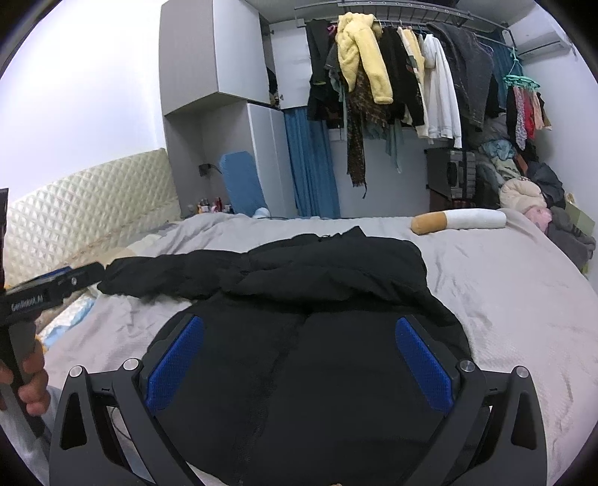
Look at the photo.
camera-to-point [304, 88] distance (cm): 177.2
distance from point [424, 206] to point [304, 88] (cm): 171.3
point [126, 334] depth (from camera) (cm): 40.8
